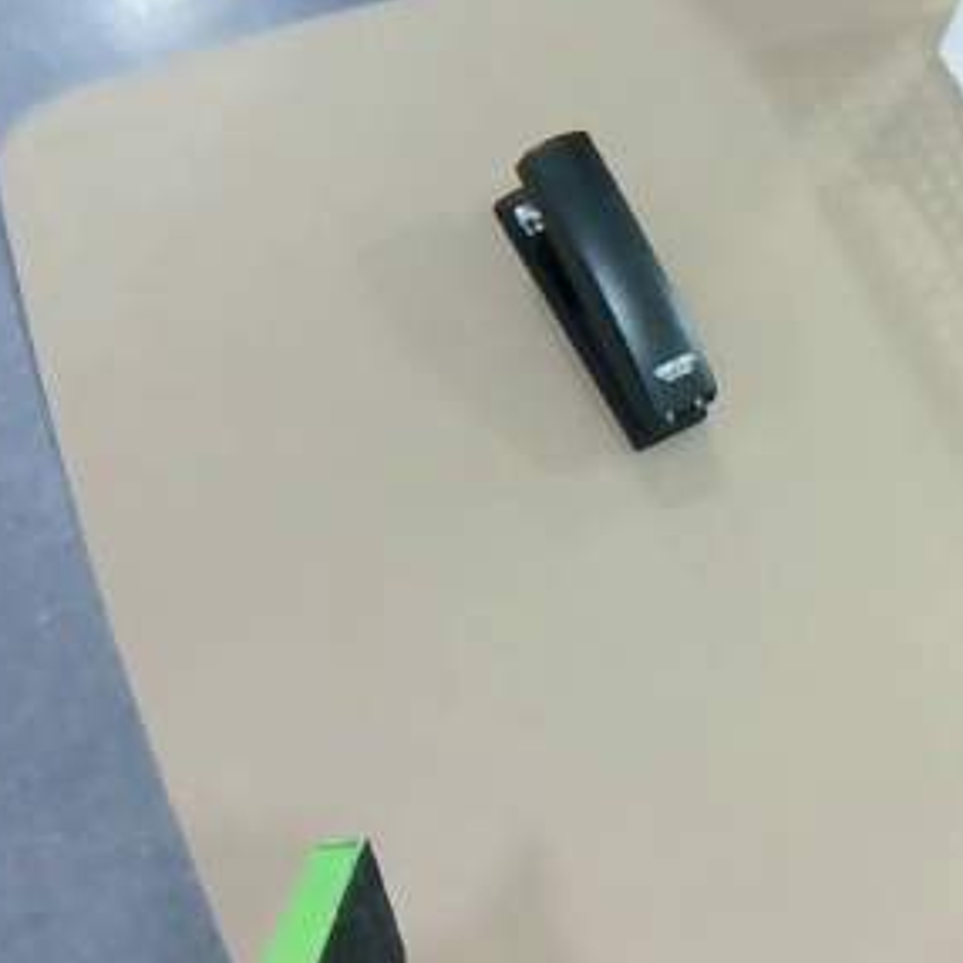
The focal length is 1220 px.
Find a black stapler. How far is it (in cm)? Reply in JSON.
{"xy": [580, 244], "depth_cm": 43.6}
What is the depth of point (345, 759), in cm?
41.5
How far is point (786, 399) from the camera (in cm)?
48.8
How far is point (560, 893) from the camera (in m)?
0.415
